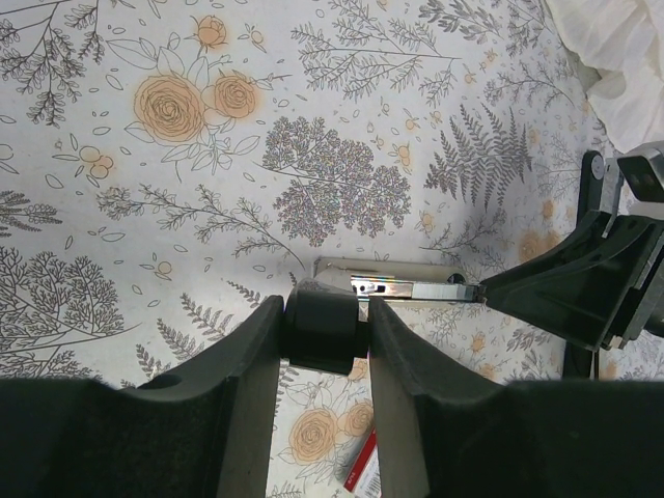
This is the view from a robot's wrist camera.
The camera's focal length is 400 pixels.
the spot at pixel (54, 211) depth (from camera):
20.6cm
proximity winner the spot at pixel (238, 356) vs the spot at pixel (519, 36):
The spot at pixel (238, 356)
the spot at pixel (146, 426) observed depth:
4.6cm
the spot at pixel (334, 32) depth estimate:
29.1cm
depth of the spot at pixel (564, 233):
45.8cm
